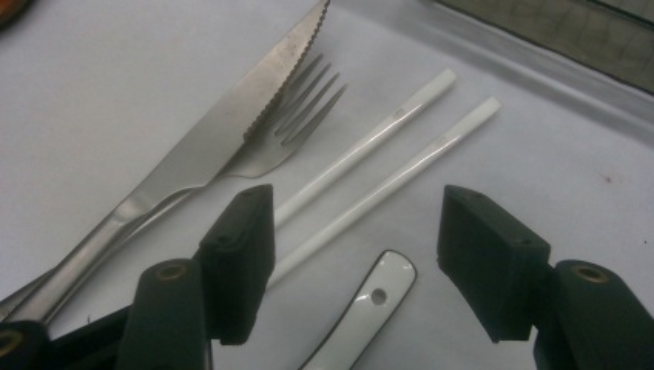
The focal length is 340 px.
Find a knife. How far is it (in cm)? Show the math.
Position in the image: (188, 165)
Endpoints: (164, 157), (196, 189)
Size in the image = sqrt((196 - 164)^2 + (189 - 157)^2) = 45 px
True size: about 1.9 cm
Depth = focal length * true size / size in the image = 340 * 1.9 / 45 = 14.4 cm
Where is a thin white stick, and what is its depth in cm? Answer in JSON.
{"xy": [485, 111], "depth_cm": 15.2}
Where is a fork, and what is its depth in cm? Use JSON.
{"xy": [287, 127], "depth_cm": 15.4}
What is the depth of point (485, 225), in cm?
7.2
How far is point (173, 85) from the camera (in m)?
0.162
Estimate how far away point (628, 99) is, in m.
0.150
